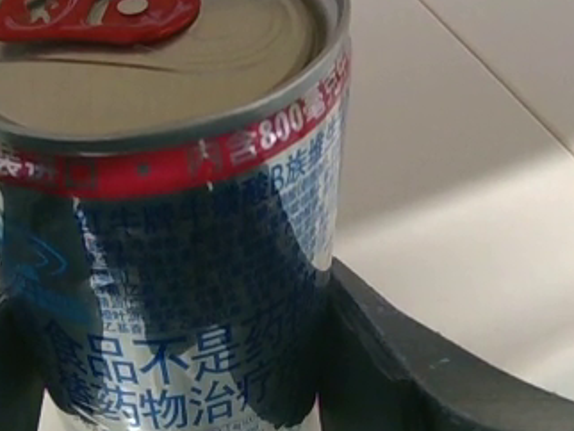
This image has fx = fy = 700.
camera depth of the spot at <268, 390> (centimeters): 11.5
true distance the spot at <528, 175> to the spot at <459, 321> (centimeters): 6.8
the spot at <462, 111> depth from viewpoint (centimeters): 26.9
